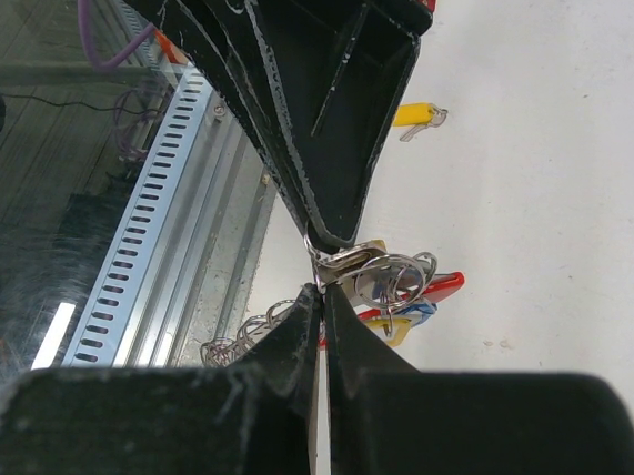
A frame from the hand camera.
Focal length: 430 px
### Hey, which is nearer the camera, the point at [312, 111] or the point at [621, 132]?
the point at [312, 111]

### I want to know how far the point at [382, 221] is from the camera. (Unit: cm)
approximately 36.8 centimeters

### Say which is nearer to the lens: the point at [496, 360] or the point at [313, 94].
the point at [313, 94]

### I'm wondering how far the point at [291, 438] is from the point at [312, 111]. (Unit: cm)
approximately 11.0 centimeters

